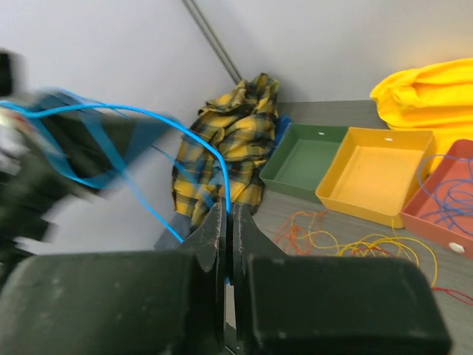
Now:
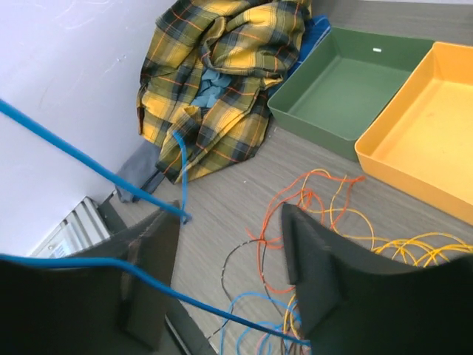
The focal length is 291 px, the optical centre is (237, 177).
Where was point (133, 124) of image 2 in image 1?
[168, 205]
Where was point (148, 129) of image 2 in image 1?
[180, 206]
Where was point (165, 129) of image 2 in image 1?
[192, 203]
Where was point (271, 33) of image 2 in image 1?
[254, 133]
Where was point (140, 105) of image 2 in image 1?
[173, 190]
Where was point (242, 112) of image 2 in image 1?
[244, 184]
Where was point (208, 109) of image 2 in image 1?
[220, 185]
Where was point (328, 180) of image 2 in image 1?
[306, 217]
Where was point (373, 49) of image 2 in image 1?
[318, 133]
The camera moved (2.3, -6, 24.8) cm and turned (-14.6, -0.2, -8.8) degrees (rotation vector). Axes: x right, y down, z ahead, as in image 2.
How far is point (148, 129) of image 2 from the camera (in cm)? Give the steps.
Same point in image 1: (180, 206)
Lens distortion: small
Corrected for the turn = (180, 206) rotated by (14.6, 0.2, 8.8) degrees = (182, 123)
Shift in x = 182 - 148 = 34 px
Pixels from centre = 182 - 237 = -55 px
Depth = (focal length * move right - pixels from centre * move ahead) / shift = (291 * 2.3 - (-55) * 24.8) / 34 = (669.3 - (-1364)) / 34 = 2033.3 / 34 = 59.8 cm
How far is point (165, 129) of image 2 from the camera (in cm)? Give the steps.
Same point in image 1: (192, 203)
Lens distortion: small
Corrected for the turn = (192, 203) rotated by (14.6, 0.2, 8.8) degrees = (195, 121)
Shift in x = 195 - 165 = 30 px
Pixels from centre = 195 - 237 = -42 px
Depth = (focal length * move right - pixels from centre * move ahead) / shift = (291 * 2.3 - (-42) * 24.8) / 30 = (669.3 - (-1041.6)) / 30 = 1710.9 / 30 = 57.0 cm
